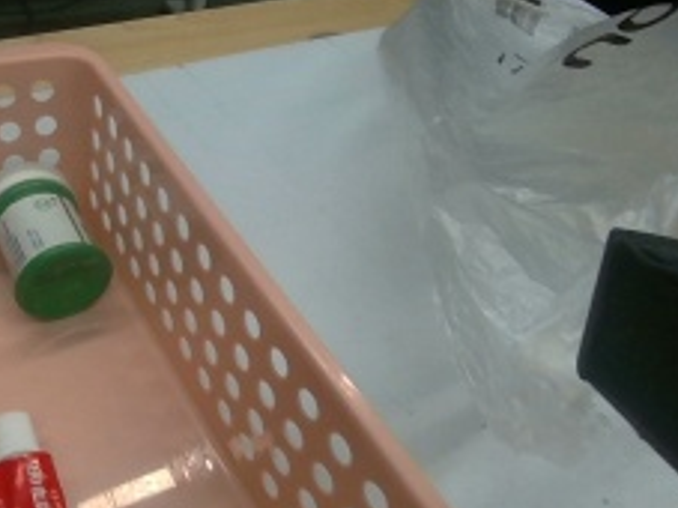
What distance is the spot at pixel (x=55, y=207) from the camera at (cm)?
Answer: Somewhere near 24.1 centimeters.
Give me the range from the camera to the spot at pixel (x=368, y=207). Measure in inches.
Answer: That's 13.8 inches.
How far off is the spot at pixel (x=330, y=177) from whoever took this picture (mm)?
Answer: Close to 362 millimeters.
